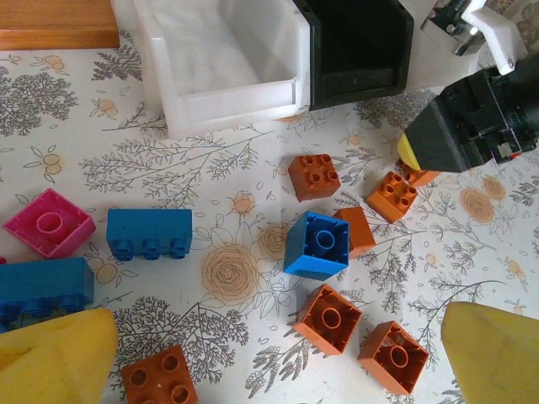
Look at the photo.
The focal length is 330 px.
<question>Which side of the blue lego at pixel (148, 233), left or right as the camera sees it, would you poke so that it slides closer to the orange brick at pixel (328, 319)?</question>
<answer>left</answer>
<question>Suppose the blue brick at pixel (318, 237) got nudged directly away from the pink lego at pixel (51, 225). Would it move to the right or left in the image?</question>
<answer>right</answer>
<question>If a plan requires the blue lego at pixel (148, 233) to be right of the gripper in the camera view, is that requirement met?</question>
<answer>no</answer>
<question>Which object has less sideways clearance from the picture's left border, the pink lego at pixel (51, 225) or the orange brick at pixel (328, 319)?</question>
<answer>the pink lego</answer>
